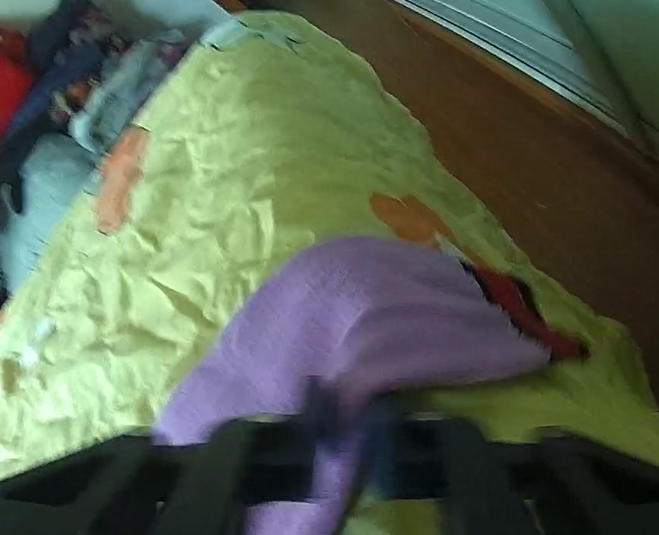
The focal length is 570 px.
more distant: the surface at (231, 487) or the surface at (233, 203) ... The surface at (233, 203).
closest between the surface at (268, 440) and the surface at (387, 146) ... The surface at (268, 440).
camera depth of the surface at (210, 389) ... 20.3 cm.
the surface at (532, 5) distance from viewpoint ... 57.7 cm.
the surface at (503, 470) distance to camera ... 7.6 cm.
